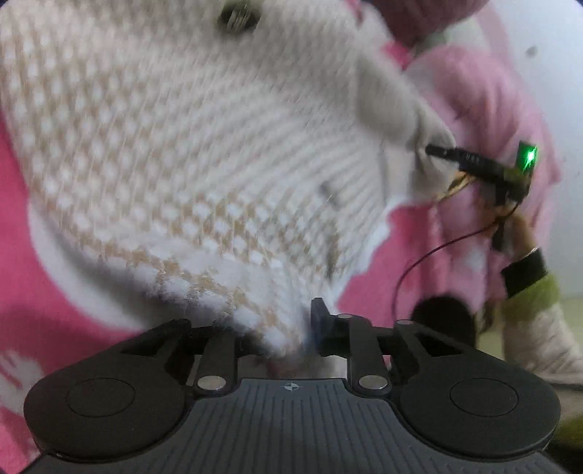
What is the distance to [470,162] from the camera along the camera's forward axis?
0.319m

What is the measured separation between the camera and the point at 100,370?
5.5 cm

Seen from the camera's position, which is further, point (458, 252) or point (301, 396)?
point (458, 252)

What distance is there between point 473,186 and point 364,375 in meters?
0.649

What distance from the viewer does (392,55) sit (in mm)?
638

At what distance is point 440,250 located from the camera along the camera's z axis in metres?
0.556

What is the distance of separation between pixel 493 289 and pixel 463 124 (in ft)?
1.503

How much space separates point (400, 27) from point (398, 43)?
0.389 ft

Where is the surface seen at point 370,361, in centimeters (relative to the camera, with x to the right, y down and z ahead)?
(2.3, 3.5, 7.2)

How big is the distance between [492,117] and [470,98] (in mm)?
62

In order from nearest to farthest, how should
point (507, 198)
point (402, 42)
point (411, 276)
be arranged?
point (507, 198) < point (411, 276) < point (402, 42)

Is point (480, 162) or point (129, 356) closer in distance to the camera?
point (129, 356)

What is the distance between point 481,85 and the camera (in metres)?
0.400

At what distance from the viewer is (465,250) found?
60.5 centimetres

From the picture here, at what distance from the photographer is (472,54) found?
38.7cm

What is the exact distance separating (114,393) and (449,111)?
0.661 meters

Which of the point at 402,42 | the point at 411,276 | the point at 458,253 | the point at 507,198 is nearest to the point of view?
the point at 507,198

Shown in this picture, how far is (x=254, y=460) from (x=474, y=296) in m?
0.783

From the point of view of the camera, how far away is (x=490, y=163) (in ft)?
0.997

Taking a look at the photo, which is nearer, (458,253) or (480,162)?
(480,162)

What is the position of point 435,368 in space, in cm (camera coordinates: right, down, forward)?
(4.0, 3.6, 6.2)

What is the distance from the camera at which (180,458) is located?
3.6cm

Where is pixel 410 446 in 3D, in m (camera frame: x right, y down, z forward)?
(0.024, 0.041, 0.039)
